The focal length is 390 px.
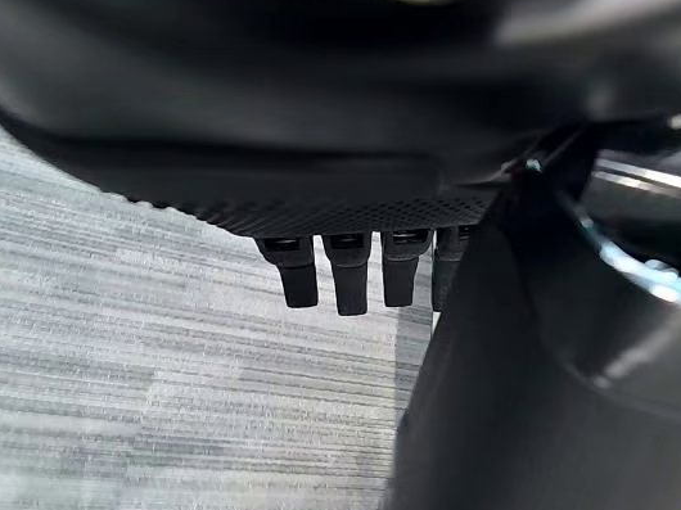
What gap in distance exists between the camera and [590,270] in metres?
0.044

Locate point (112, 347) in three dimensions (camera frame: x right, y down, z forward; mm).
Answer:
(-353, 145, 628)

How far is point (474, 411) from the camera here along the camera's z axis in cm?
6.1

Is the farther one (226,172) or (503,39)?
(226,172)

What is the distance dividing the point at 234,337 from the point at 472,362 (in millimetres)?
662

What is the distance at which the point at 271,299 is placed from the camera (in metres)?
0.725

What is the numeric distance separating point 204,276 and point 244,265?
2.82 inches

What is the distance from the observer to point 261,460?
24.35 inches

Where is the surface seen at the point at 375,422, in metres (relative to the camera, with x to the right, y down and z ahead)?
(0.064, 0.300, 0.687)

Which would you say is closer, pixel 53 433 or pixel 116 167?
pixel 116 167

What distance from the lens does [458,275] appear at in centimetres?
6.6

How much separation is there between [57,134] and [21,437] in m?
0.684

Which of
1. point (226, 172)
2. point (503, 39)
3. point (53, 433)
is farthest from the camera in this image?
point (53, 433)

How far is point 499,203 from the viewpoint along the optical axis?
5.9 centimetres

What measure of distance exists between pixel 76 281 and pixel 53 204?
14.4 centimetres

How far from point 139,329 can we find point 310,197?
666 millimetres

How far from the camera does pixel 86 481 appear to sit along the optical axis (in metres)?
0.555

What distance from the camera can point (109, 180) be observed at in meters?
0.071

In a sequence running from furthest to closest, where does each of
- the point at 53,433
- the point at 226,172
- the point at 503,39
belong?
the point at 53,433
the point at 226,172
the point at 503,39

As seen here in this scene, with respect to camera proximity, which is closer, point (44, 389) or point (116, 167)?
point (116, 167)

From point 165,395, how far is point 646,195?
68.9cm

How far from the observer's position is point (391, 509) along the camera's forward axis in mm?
86

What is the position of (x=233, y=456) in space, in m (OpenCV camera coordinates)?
(-0.166, 0.315, 0.611)
